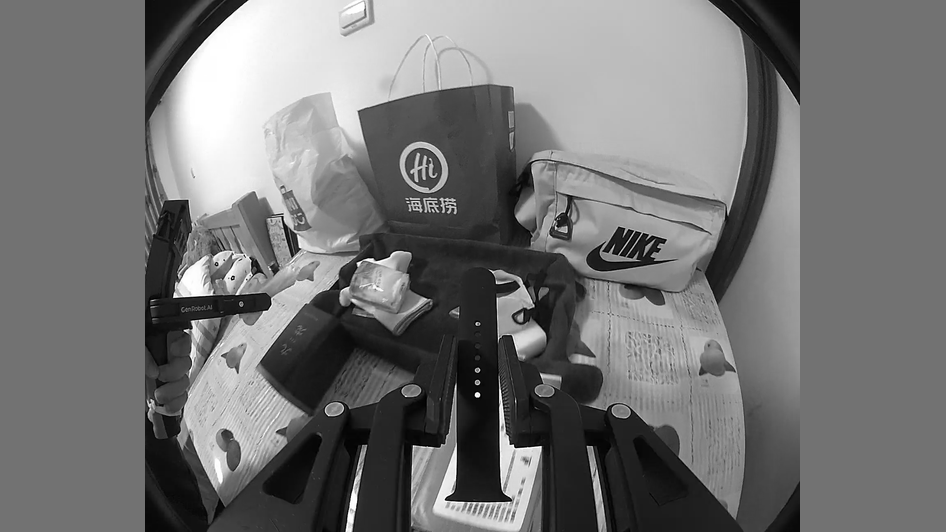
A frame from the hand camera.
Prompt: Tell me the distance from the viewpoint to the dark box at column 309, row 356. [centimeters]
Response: roughly 22.7 centimetres

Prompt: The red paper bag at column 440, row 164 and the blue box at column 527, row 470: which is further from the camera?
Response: the red paper bag

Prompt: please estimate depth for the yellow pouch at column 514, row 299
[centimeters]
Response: roughly 25.9 centimetres

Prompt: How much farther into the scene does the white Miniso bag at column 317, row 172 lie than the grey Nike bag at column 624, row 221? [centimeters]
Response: roughly 4.6 centimetres

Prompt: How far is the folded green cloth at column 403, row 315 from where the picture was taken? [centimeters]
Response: roughly 31.9 centimetres

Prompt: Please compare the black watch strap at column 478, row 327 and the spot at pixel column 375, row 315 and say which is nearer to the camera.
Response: the black watch strap at column 478, row 327

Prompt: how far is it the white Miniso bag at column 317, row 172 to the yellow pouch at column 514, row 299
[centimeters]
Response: roughly 38.1 centimetres

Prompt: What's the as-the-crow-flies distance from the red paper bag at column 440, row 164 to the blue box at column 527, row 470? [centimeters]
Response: roughly 37.8 centimetres

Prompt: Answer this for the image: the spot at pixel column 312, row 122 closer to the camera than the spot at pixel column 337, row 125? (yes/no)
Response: yes

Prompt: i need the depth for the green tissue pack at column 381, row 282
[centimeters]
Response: roughly 32.1 centimetres

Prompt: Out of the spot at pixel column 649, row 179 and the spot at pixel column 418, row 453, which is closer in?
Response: the spot at pixel column 418, row 453

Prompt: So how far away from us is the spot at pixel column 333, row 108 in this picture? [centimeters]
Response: roughly 31.6 centimetres

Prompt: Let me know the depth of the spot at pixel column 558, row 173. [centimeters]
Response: roughly 31.7 centimetres

